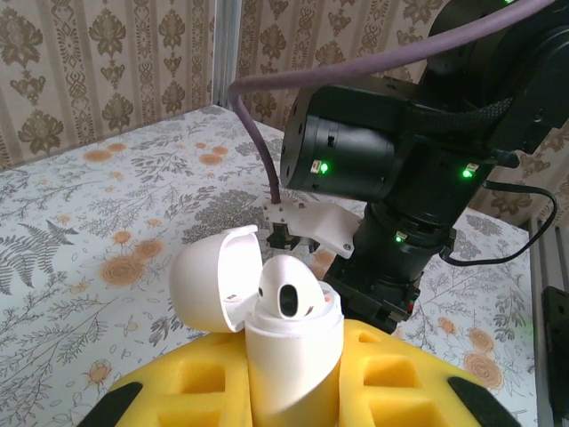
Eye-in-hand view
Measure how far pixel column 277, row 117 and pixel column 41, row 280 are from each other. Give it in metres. 0.613 m
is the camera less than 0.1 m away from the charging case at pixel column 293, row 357 yes
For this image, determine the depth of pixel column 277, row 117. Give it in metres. 0.836 m
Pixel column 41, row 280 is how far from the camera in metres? 0.354 m
